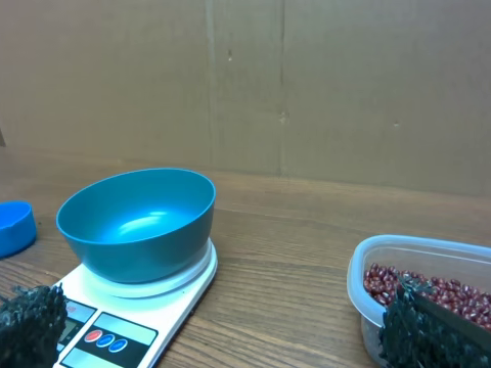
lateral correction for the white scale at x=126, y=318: left
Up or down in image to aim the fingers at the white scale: down
